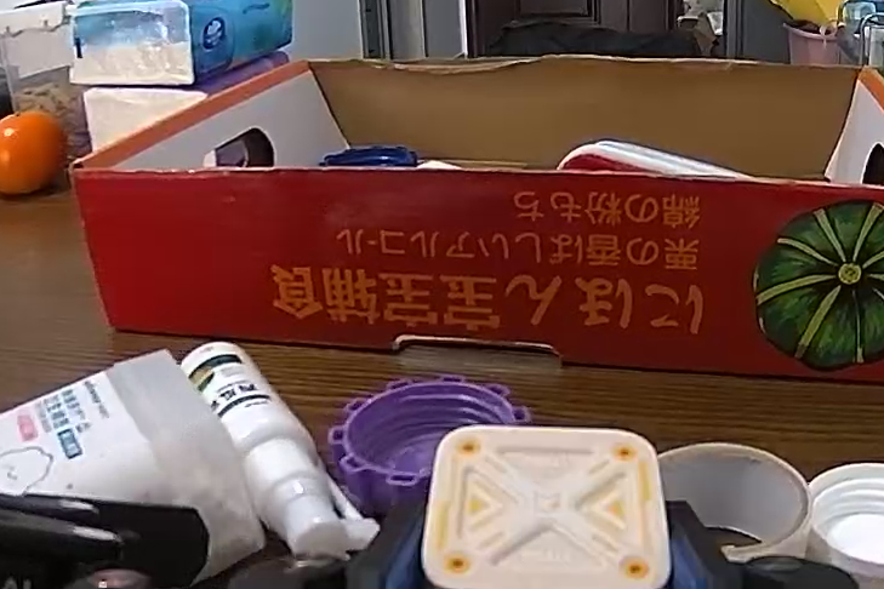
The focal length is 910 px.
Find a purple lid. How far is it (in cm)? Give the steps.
Position in the image: (382, 442)
Opposite edges: (340, 482), (482, 383)
Apparent size = sqrt((482 - 340)^2 + (482 - 383)^2) = 173 px
True size ≈ 4.6 cm
Distance from the camera = focal length * true size / apparent size = 910 * 4.6 / 173 = 24.2 cm
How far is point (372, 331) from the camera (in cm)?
32.3
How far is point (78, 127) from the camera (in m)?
0.590
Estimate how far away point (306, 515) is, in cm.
20.9
